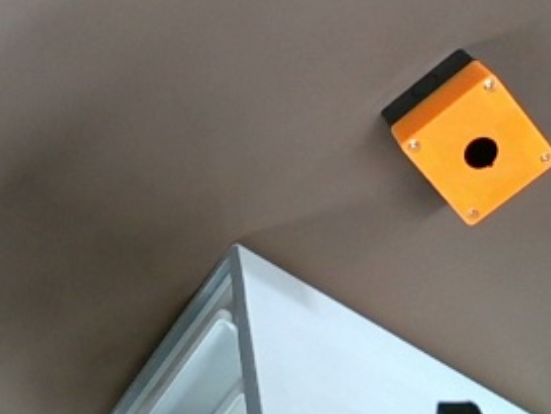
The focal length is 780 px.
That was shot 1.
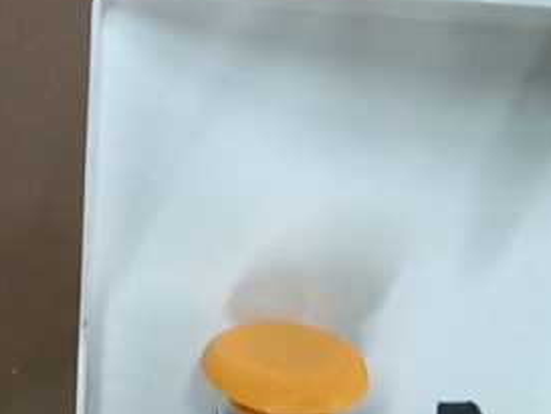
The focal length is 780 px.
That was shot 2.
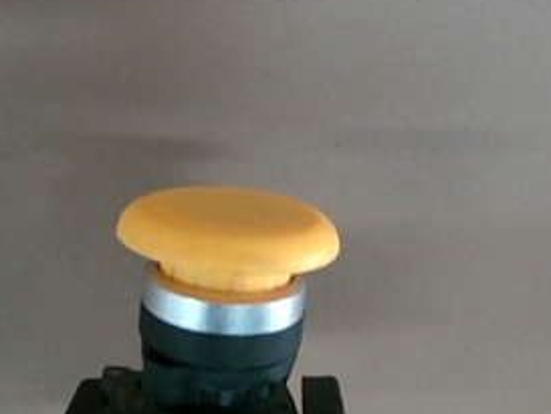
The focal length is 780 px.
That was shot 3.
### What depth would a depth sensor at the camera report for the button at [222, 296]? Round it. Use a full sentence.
As far as I can tell, the button at [222, 296] is 14 cm from the camera.

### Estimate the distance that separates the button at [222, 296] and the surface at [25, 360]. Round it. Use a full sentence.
The estimated distance from the surface at [25, 360] to the button at [222, 296] is 10 cm.

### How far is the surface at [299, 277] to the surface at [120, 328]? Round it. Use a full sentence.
The surface at [120, 328] lies at a distance from the surface at [299, 277] of about 8 cm.

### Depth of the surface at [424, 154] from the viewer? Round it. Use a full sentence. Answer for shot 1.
As far as I can tell, the surface at [424, 154] is 49 cm from the camera.

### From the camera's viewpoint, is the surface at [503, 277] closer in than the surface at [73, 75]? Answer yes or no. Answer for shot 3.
no

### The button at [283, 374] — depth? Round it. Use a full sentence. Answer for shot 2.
The camera is separated from the button at [283, 374] by 18 cm.

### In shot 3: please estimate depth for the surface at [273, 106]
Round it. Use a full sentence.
The distance between the lens and the surface at [273, 106] is 19 cm.

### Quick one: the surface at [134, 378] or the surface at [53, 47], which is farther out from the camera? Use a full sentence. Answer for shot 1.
Comparing how far the surface at [53, 47] and the surface at [134, 378] are from the camera, the farther is the surface at [134, 378].

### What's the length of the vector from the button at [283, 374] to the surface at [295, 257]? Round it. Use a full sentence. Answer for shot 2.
As the crow flies, the button at [283, 374] to the surface at [295, 257] is 3 cm.

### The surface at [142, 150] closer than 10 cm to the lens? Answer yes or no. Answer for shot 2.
no

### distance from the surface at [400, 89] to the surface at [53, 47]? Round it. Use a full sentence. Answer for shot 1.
The surface at [400, 89] and the surface at [53, 47] sit about 23 cm from each other.

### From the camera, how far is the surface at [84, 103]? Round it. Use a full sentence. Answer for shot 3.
The photo places the surface at [84, 103] at a depth of 19 cm.

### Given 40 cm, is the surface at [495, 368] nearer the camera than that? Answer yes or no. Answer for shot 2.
yes

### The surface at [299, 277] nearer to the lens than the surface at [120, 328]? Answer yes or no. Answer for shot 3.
yes

